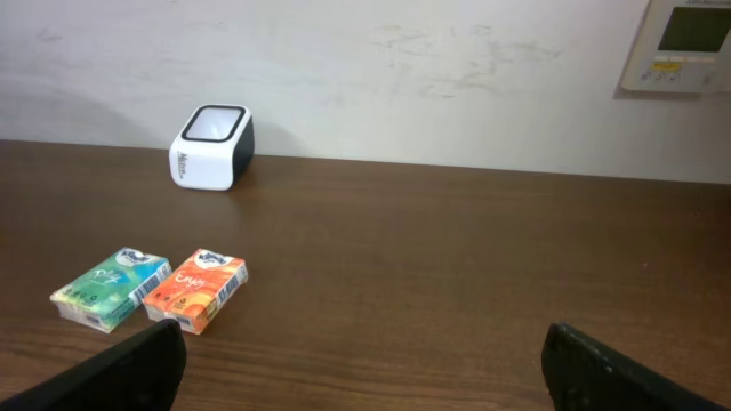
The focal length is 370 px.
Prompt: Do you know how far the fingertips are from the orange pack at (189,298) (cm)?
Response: roughly 24.9 centimetres

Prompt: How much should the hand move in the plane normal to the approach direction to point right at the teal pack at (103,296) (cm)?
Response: left by 21.3 centimetres and down by 12.2 centimetres

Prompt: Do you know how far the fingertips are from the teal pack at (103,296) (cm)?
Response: roughly 29.7 centimetres

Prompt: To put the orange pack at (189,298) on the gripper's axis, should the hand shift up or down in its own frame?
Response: down

